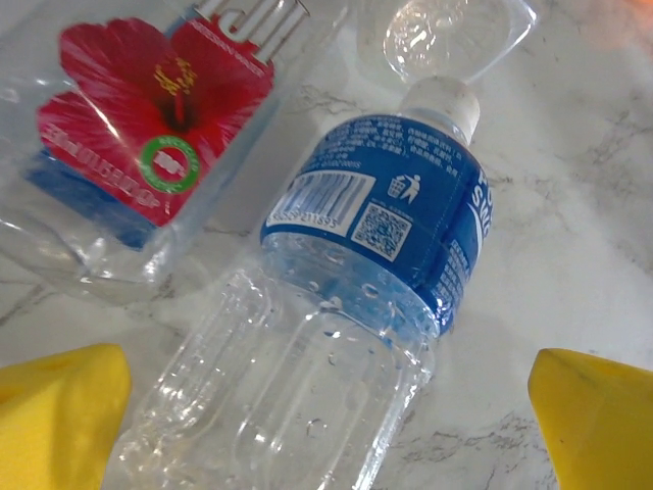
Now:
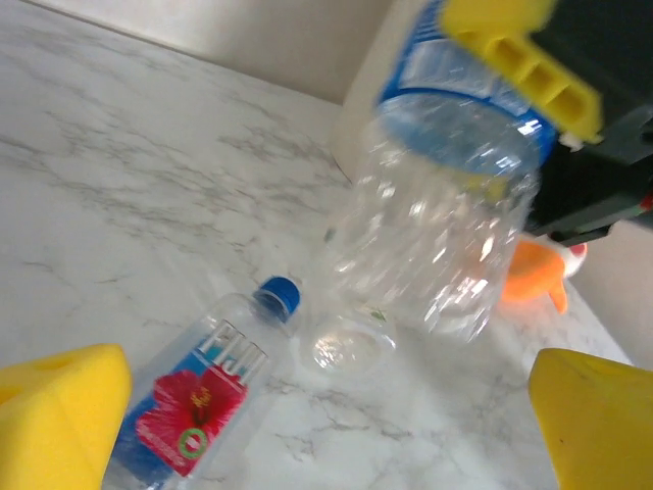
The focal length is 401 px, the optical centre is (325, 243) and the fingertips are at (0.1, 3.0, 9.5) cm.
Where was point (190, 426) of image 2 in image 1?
[159, 131]
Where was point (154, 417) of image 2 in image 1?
[74, 109]
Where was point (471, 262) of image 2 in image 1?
out of view
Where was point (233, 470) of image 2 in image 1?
[259, 220]
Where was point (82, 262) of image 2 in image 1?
out of view
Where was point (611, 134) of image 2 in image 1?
out of view
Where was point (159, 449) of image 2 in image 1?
[99, 175]
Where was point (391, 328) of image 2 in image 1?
out of view
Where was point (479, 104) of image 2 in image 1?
out of view
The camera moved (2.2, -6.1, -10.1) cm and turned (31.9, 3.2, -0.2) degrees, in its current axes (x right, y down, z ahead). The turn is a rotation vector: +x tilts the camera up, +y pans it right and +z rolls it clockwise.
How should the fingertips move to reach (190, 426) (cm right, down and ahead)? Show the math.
Same point in image 1: (159, 131)
Lens distortion: small
With the camera's turn undone = (159, 131) rotated by (-31.9, -3.2, 0.2) degrees = (131, 360)
Disparity in y = 360 - 426 = -66 px
Pixels from centre = 360 - 243 = 117 px
Depth = (focal length × move down - pixels from centre × move ahead) / disparity = (401 × (-6.1) - 117 × (-10.1)) / (-66) = (-2446.1 - (-1181.7)) / (-66) = -1264.4 / (-66) = 19.2 cm
Right of the camera = (x - centre x) × depth / focal length = (190 - 325) × 19.2 / 401 = -6.5 cm
Down from the camera = (y - centre y) × depth / focal length = (426 - 243) × 19.2 / 401 = 8.8 cm
Offset = (right, down, depth) - fingertips = (-6.5, 8.8, 19.2) - (0.1, 3.0, 9.5) = (-6.6, 5.8, 9.7) cm
Between the fingers? no
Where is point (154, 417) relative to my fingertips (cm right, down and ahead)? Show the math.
Same point in image 1: (74, 109)
Lens distortion: small
With the camera's turn undone = (74, 109) rotated by (-31.9, -3.2, 0.2) degrees = (49, 337)
Disparity in x = 49 - 154 = -105 px
Pixels from centre = 49 - 325 = -276 px
Depth = (focal length × move right - pixels from centre × move ahead) / disparity = (401 × 2.2 - (-276) × (-10.1)) / (-105) = (882.2 - 2787.6) / (-105) = -1905.4 / (-105) = 18.1 cm
Right of the camera = (x - centre x) × depth / focal length = (154 - 325) × 18.1 / 401 = -7.7 cm
Down from the camera = (y - centre y) × depth / focal length = (417 - 243) × 18.1 / 401 = 7.9 cm
Offset = (right, down, depth) - fingertips = (-7.7, 7.9, 18.1) - (0.1, 3.0, 9.5) = (-7.8, 4.9, 8.6) cm
Between the fingers? no
